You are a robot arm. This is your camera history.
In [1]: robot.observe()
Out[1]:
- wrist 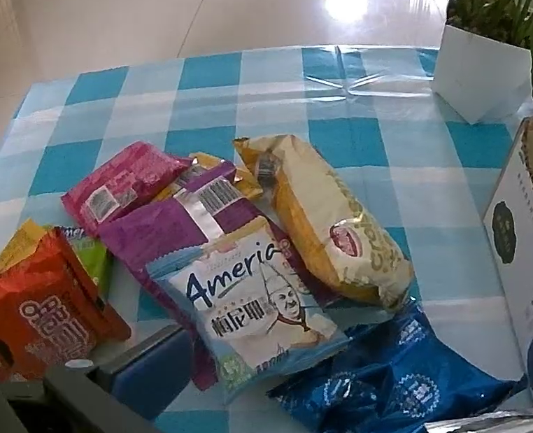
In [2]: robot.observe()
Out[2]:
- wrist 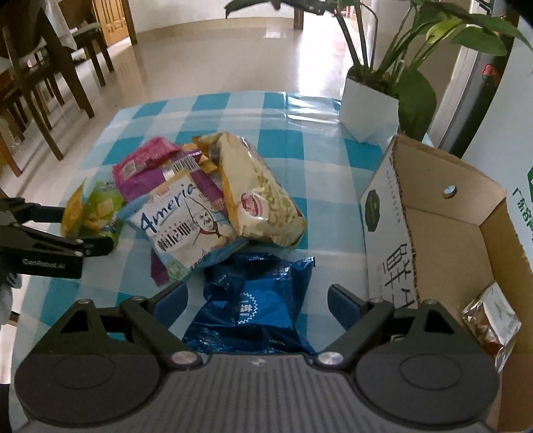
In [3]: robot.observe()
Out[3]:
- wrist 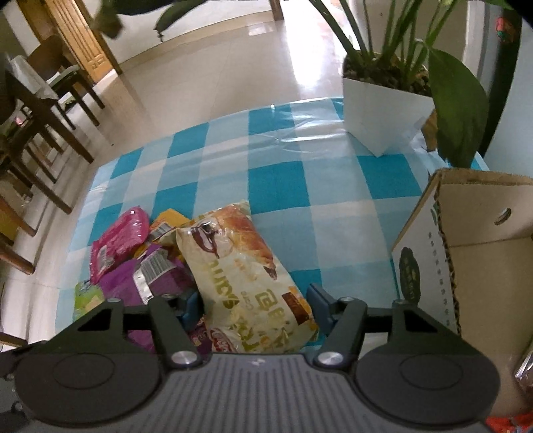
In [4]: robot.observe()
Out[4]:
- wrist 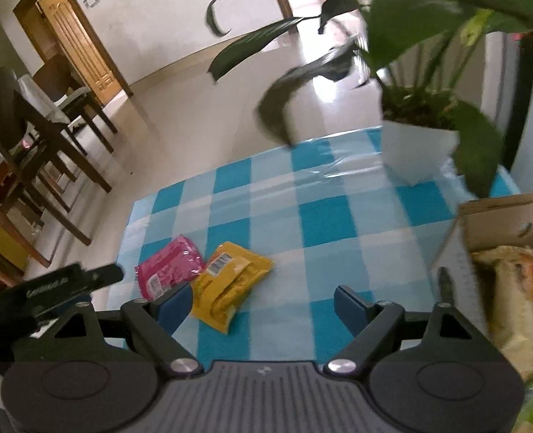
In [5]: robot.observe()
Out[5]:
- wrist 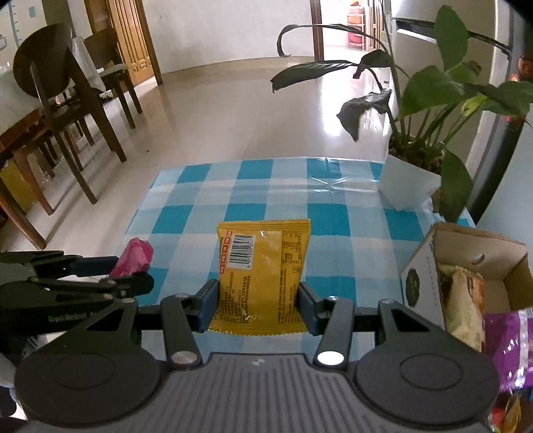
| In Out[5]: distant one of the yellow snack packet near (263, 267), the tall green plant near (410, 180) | tall green plant |
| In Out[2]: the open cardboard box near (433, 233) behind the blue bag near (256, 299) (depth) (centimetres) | 7.5 |
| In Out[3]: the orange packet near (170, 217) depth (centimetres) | 22.5 |
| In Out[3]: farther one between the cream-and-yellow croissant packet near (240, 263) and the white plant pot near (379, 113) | white plant pot |
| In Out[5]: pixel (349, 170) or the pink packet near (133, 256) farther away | pixel (349, 170) |
